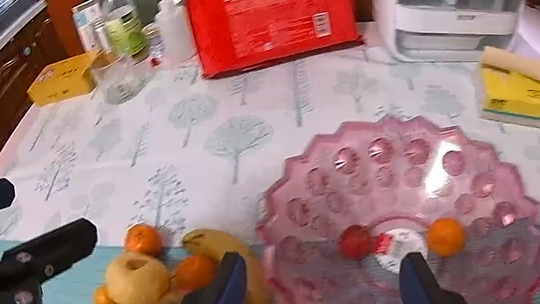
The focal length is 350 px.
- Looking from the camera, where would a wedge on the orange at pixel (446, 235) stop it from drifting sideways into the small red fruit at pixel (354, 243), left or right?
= left
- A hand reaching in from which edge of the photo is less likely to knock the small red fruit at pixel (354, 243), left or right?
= left
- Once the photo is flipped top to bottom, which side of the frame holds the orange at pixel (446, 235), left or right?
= right
